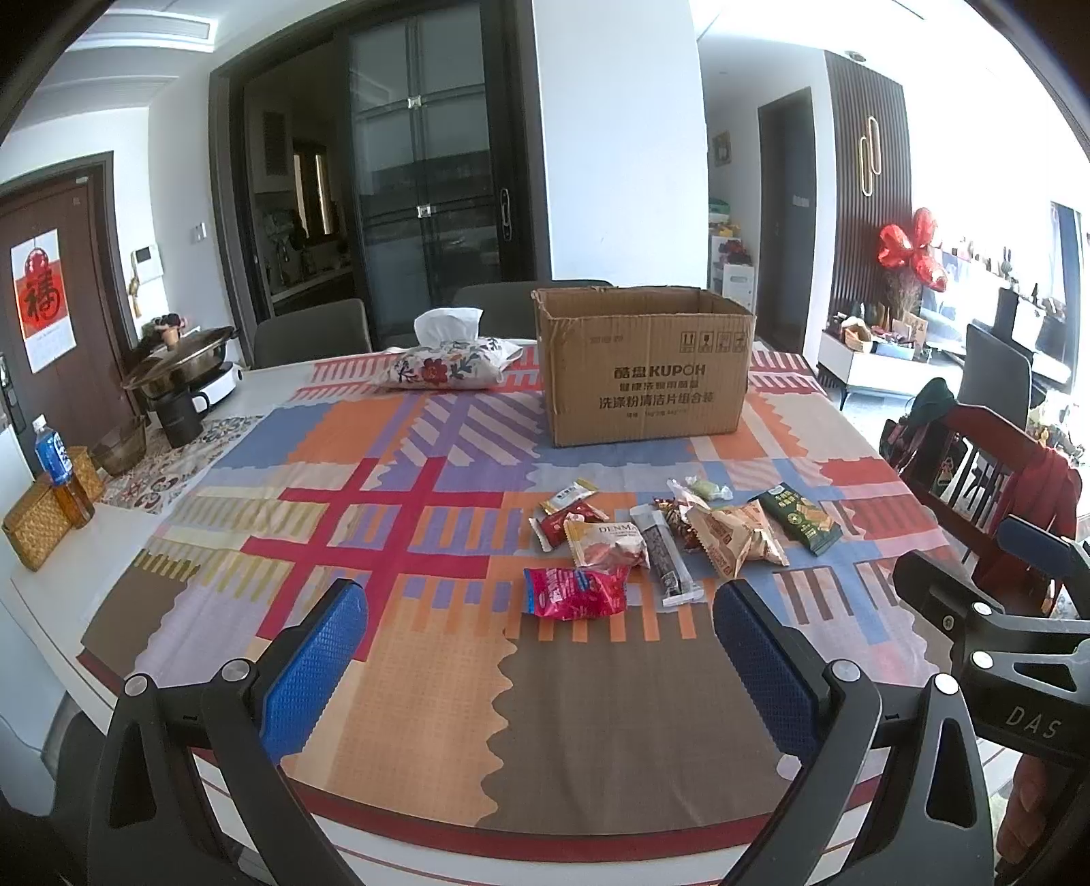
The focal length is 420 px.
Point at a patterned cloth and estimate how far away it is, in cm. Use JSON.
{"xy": [494, 721], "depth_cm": 21.9}
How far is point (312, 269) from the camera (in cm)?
279.4
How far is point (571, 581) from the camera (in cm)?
27.6
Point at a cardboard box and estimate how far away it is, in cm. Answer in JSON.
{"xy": [633, 364], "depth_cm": 41.4}
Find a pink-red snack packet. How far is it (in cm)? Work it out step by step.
Position in the image: (565, 595)
Opposite edges: (527, 594), (624, 592)
Apparent size = √((624 − 527)² + (594 − 592)²) = 97 px
Physical size ≈ 6.7 cm
Depth = focal length × physical size ÷ apparent size = 420 × 6.7 ÷ 97 = 29.0 cm
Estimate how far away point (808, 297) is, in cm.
239.4
